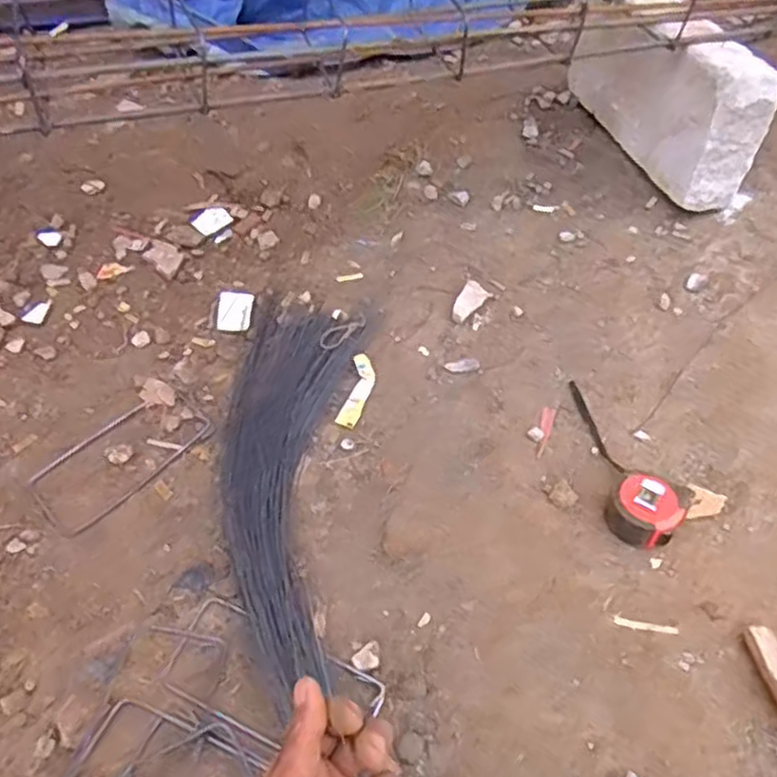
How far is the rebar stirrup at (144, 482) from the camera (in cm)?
81.6
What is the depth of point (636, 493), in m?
0.795
